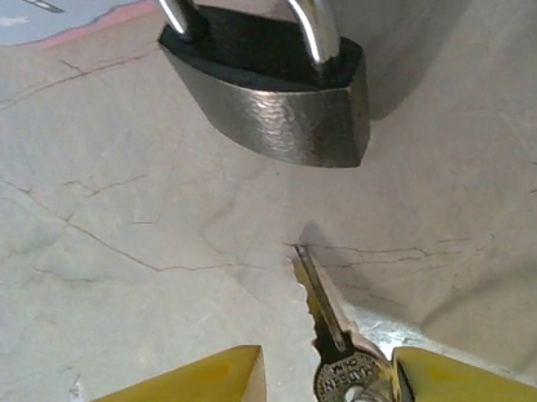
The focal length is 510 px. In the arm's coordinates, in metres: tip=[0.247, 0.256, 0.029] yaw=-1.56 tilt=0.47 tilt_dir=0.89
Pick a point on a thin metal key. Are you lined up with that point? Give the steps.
Thin metal key: at (348, 366)
Spot straight below the gripper: (351, 337)
Error right in the picture ≈ 0.000 m
Error up in the picture ≈ -0.006 m
Picture right, in the arm's axes = (cos(yaw), sin(yaw)) = (cos(-1.56), sin(-1.56)) = (0.011, -1.000)
Picture up, in the arm's axes = (-sin(yaw), cos(yaw)) = (1.000, 0.011)
Move = error right * picture right + error up * picture up = 0.000 * (0.011, -1.000) + (-0.006) * (1.000, 0.011) = (-0.006, 0.000) m
Goal = tip + move = (0.247, 0.256) + (-0.006, 0.000) = (0.241, 0.256) m
Length of the move = sqrt((-0.006)^2 + 0.000^2) = 0.006 m
Lined up (within 0.02 m)? 0.006 < 0.02, so yes
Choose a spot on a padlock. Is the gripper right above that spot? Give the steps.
Padlock: at (280, 85)
Spot straight below the gripper: (351, 337)
Error right in the picture ≈ -0.001 m
Error up in the picture ≈ 0.051 m
Picture right, in the arm's axes = (cos(yaw), sin(yaw)) = (cos(-1.56), sin(-1.56)) = (0.011, -1.000)
Picture up, in the arm's axes = (-sin(yaw), cos(yaw)) = (1.000, 0.011)
Move = error right * picture right + error up * picture up = -0.001 * (0.011, -1.000) + 0.051 * (1.000, 0.011) = (0.051, 0.002) m
Goal = tip + move = (0.247, 0.256) + (0.051, 0.002) = (0.298, 0.258) m
Length of the move = sqrt(0.051^2 + 0.002^2) = 0.051 m
Lined up (within 0.02 m)? 0.051 >= 0.02, so no
